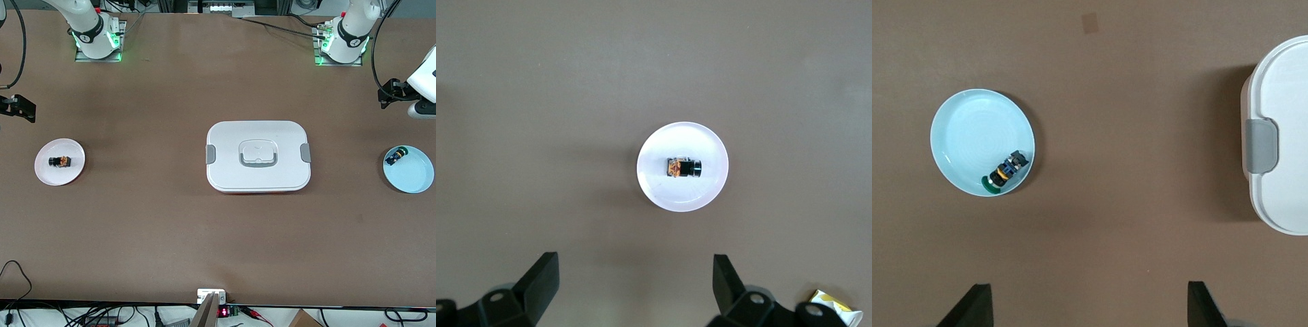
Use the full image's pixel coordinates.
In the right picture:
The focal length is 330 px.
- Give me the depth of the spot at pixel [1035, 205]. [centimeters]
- 60.2 cm
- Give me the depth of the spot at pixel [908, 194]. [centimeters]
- 63.8 cm
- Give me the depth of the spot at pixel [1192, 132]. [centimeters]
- 53.4 cm
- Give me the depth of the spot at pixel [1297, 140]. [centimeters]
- 36.6 cm
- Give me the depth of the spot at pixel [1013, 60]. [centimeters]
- 55.6 cm
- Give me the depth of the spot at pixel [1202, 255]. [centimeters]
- 57.2 cm
